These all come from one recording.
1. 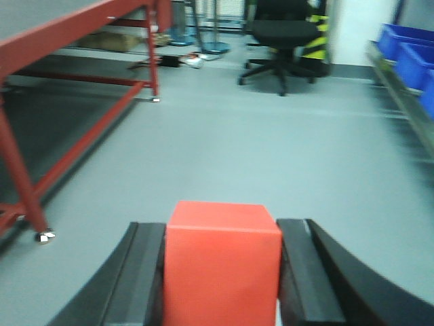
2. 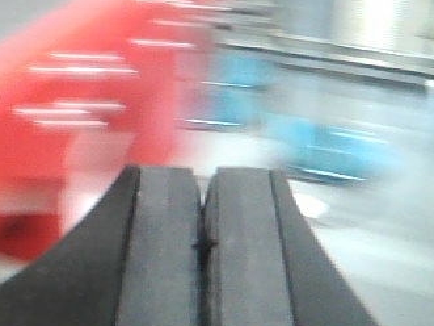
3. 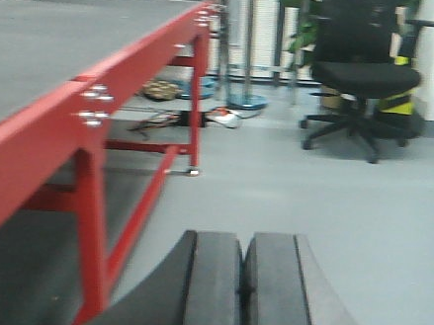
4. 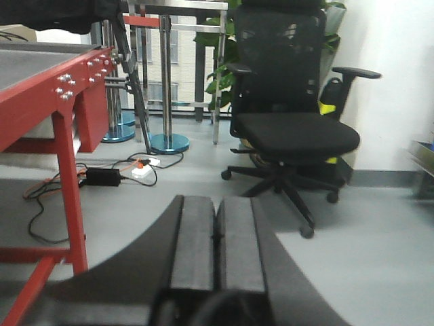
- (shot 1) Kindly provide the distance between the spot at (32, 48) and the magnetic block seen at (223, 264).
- Roughly 132.6 centimeters
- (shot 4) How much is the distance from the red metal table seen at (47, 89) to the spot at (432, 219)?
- Roughly 180.3 centimeters
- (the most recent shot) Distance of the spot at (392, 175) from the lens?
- Roughly 193.4 centimeters
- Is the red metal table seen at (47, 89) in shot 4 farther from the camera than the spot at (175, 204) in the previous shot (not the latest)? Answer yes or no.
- No
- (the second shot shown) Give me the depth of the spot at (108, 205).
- Roughly 10.4 centimeters
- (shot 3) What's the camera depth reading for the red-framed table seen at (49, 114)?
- Roughly 70.4 centimeters
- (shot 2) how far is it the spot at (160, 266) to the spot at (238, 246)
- Roughly 1.2 centimeters
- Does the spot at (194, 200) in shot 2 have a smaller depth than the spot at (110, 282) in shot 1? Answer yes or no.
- No
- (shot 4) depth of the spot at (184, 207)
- Roughly 10.8 centimeters
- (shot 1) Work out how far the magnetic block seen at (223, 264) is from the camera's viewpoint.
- Roughly 9.4 centimeters
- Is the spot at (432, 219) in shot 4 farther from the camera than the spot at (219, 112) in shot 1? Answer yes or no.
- No
